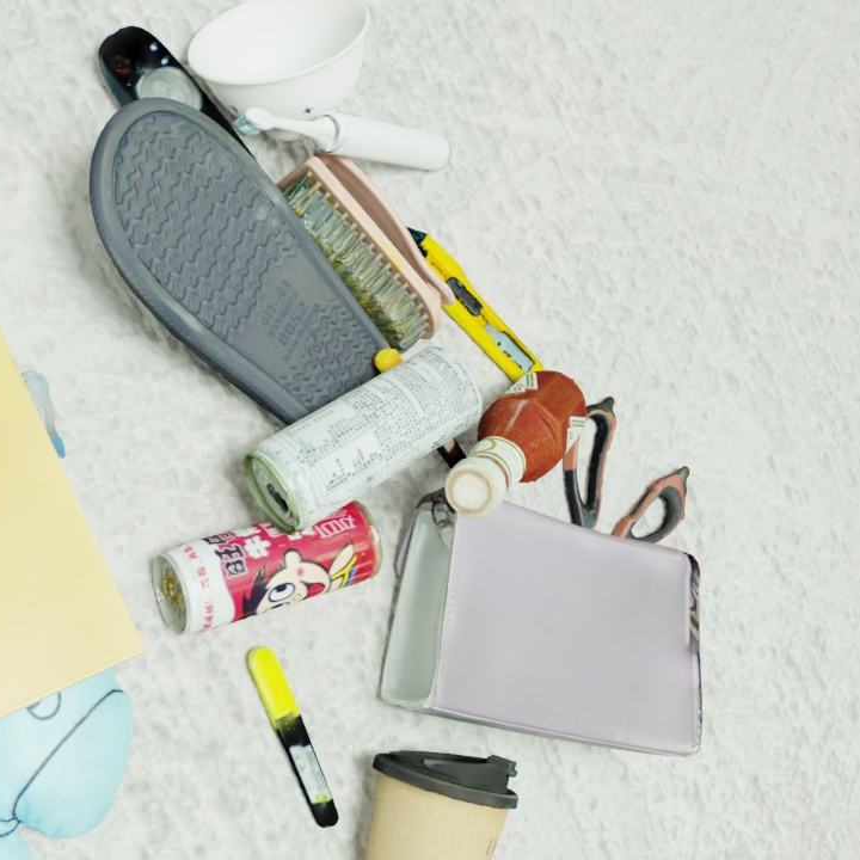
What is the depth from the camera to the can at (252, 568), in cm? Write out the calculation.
Edge pixels: (155, 599), (378, 535)
True size across the view ≈ 14.1 cm
Apparent size = sqrt((378 - 155)^2 + (599 - 535)^2) = 232 px
Focal length ≈ 1100 px
Depth = focal length * true size / apparent size = 1100 * 14.1 / 232 = 66.9 cm
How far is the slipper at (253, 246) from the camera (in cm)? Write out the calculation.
Edge pixels: (115, 113), (324, 406)
True size across the view ≈ 22.2 cm
Apparent size = sqrt((324 - 115)^2 + (406 - 113)^2) = 360 px
Depth = focal length * true size / apparent size = 1100 * 22.2 / 360 = 67.8 cm
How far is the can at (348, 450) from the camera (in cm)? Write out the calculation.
Edge pixels: (256, 502), (468, 375)
True size across the view ≈ 15.1 cm
Apparent size = sqrt((468 - 256)^2 + (502 - 375)^2) = 247 px
Depth = focal length * true size / apparent size = 1100 * 15.1 / 247 = 67.2 cm
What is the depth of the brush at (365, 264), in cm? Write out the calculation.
Edge pixels: (305, 160), (434, 336)
True size across the view ≈ 14.5 cm
Apparent size = sqrt((434 - 305)^2 + (336 - 160)^2) = 218 px
Depth = focal length * true size / apparent size = 1100 * 14.5 / 218 = 73.2 cm
